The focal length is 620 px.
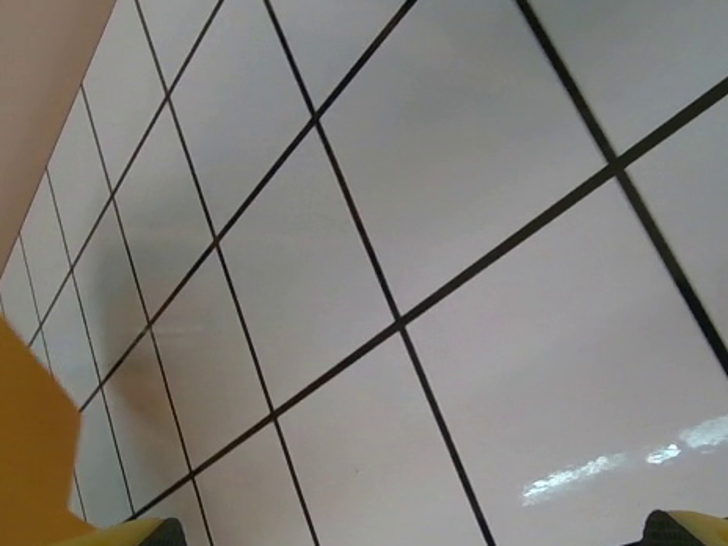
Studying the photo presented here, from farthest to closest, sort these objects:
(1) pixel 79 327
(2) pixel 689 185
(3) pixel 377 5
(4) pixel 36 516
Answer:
(1) pixel 79 327 > (4) pixel 36 516 > (3) pixel 377 5 > (2) pixel 689 185

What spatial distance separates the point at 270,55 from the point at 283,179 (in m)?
0.059

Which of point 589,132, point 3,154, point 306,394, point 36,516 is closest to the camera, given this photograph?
point 589,132

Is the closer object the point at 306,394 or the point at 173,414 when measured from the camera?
the point at 306,394

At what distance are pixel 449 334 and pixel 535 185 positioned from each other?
0.200 ft

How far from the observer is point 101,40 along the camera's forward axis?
1.467 ft

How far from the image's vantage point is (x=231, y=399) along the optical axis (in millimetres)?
331

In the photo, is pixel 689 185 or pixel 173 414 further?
pixel 173 414

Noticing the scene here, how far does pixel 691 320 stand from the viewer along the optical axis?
6.31 inches

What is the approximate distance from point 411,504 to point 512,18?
0.178 m

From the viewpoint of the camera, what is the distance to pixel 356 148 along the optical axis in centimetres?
25.7

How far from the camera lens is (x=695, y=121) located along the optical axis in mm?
160

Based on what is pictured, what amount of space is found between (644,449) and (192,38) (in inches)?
12.22

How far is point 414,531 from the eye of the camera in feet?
0.769

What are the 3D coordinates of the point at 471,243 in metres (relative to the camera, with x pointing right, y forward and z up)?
(0.037, 0.214, 0.010)

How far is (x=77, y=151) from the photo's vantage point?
487 millimetres

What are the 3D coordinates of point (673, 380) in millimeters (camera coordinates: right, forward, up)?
(85, 163, -29)

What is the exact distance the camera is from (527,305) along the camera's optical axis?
0.198 m

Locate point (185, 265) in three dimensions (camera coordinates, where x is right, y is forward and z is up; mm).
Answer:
(-103, 366, 4)

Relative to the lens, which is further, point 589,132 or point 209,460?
point 209,460

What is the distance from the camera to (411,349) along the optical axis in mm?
235

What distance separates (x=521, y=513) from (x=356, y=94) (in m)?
0.172

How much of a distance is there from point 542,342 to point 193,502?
0.858 ft
